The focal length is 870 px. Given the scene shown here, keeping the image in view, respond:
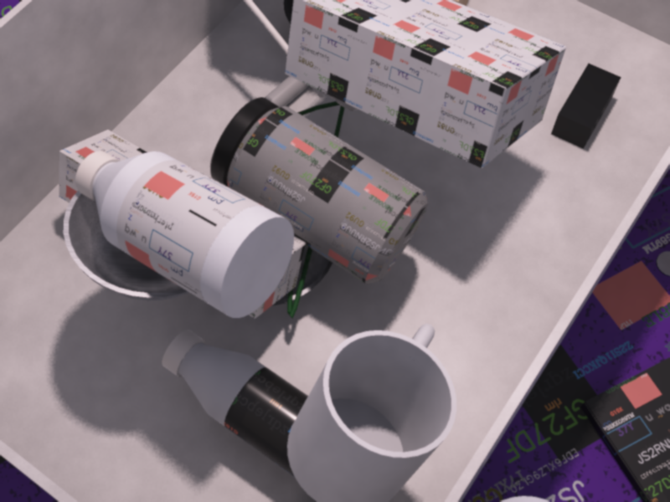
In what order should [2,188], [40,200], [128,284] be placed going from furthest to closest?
[40,200] > [2,188] > [128,284]

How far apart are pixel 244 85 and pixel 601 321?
1.152 feet

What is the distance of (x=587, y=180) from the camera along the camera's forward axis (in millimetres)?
698

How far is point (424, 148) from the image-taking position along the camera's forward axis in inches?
28.09

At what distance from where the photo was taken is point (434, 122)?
57.2 centimetres

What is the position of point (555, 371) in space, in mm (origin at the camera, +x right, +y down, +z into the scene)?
(159, 86, 626)

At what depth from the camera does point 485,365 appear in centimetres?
62.5

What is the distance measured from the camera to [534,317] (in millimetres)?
642

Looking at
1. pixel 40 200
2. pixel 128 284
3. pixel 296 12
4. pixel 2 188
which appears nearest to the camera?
pixel 128 284

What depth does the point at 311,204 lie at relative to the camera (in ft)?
1.88

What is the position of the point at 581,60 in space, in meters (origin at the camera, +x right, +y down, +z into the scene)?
(0.214, -0.165, 0.756)

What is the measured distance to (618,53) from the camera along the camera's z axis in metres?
0.76

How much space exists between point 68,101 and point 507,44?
0.33 m

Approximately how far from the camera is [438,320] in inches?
25.26

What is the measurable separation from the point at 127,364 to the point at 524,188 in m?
0.34

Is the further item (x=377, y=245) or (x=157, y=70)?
(x=157, y=70)

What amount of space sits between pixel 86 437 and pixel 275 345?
145mm

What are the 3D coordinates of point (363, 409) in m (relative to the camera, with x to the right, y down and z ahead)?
(0.018, 0.101, 0.553)

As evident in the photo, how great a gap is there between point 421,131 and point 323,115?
16.6cm

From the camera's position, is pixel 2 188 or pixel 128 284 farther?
pixel 2 188

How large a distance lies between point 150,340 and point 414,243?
212mm

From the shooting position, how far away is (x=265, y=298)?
515 millimetres

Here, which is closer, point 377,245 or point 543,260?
point 377,245
